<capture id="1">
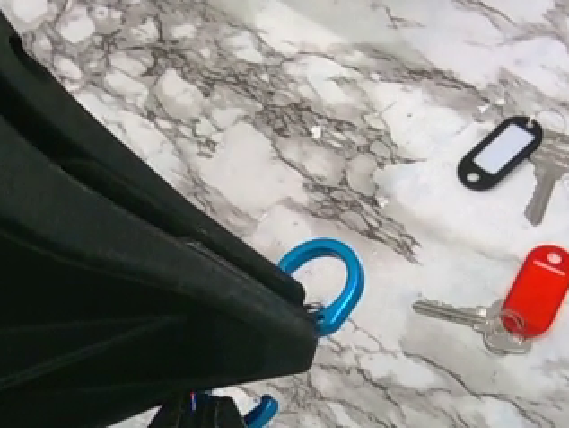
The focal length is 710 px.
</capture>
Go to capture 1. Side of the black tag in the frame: right.
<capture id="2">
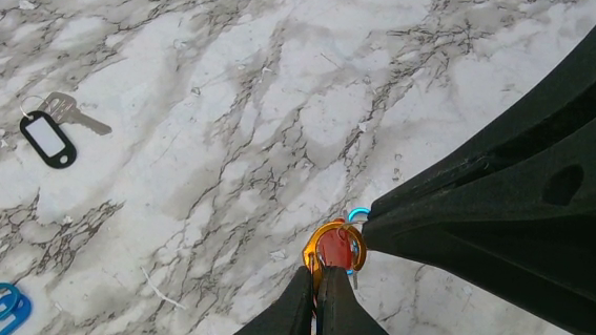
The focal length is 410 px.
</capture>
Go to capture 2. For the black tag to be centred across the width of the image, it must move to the right.
